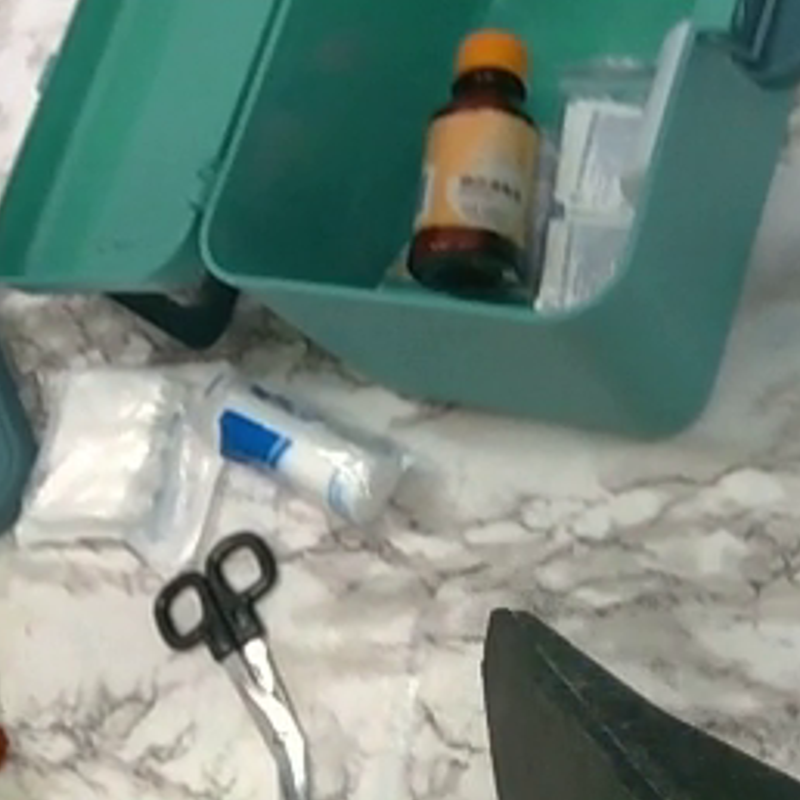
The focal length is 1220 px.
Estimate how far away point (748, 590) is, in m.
0.420
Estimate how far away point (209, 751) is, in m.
0.512
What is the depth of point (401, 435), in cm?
50.9
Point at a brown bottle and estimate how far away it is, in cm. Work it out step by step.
Position in the image: (475, 218)
Endpoints: (427, 155), (534, 172)
Span in the image = √((534 - 427)² + (172 - 155)²) = 108 px
Actual span ≈ 4.1 cm
Depth = focal length · actual span / span in the image = 1220 · 4.1 / 108 = 46.3 cm
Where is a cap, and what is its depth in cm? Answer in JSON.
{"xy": [491, 48], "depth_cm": 48.0}
